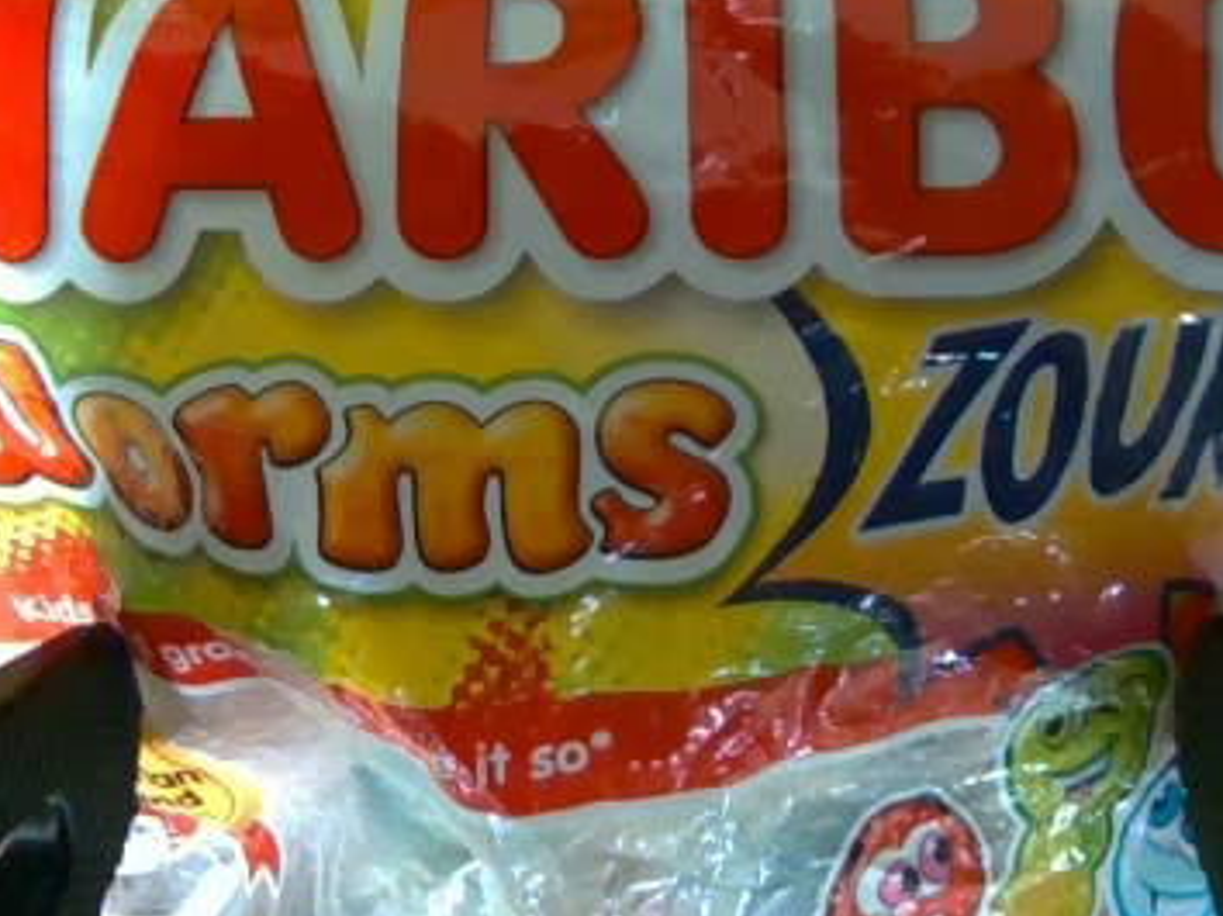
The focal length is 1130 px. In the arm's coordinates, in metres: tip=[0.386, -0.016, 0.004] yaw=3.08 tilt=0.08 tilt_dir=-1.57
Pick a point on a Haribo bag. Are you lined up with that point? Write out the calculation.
Haribo bag: pixel (654, 181)
Going straight down, the gripper lands at: (637, 710)
Gap right in the picture ~ 0.002 m
Gap up in the picture ~ 0.049 m
Picture right, in the arm's axes = (cos(yaw), sin(yaw)) = (cos(3.08), sin(3.08)) = (-0.998, 0.062)
Picture up, in the arm's axes = (-sin(yaw), cos(yaw)) = (-0.062, -0.998)
Move = gap right * picture right + gap up * picture up = 0.002 * (-0.998, 0.062) + 0.049 * (-0.062, -0.998) = (-0.005, -0.049) m
New position = tip + move = (0.386, -0.016) + (-0.005, -0.049) = (0.381, -0.065) m
Distance to move = sqrt((-0.005)**2 + (-0.049)**2) = 0.049 m
Lined up (within 0.02 m)? 0.049 >= 0.02, so no
